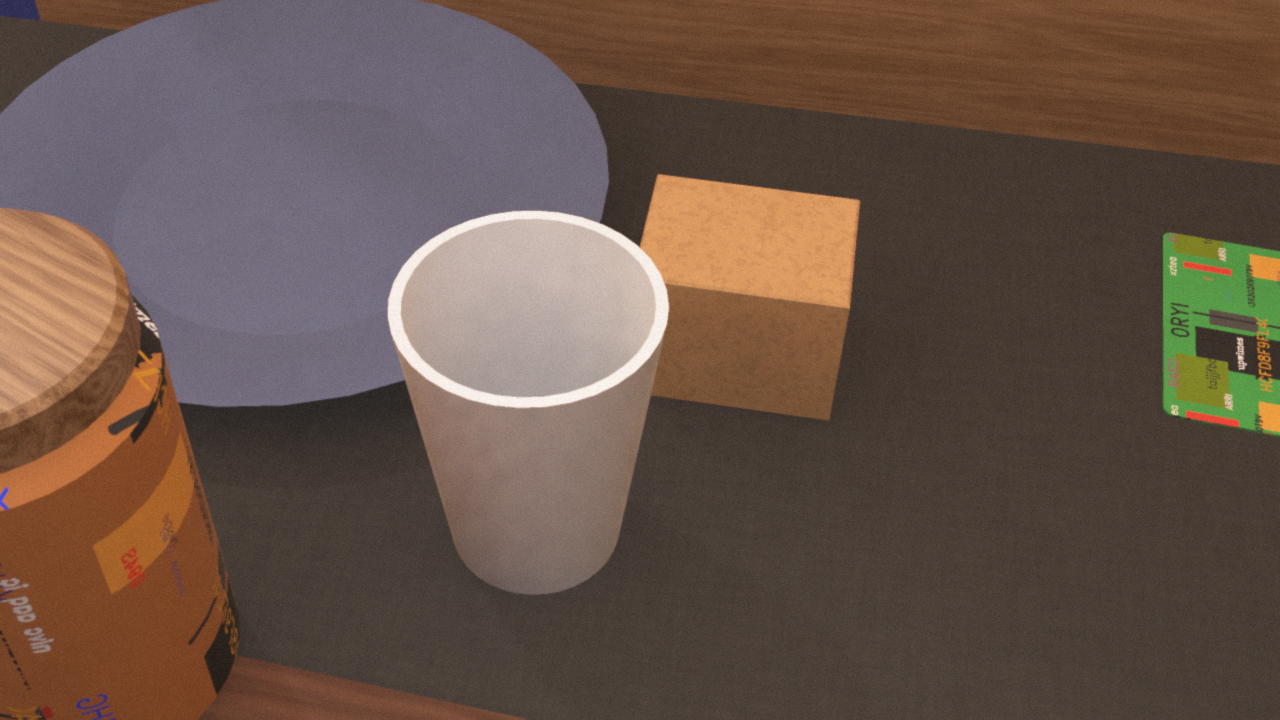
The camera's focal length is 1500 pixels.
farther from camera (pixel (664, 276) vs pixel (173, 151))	pixel (173, 151)
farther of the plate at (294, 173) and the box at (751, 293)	the plate
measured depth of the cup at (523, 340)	40 cm
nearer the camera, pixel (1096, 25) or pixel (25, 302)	pixel (25, 302)
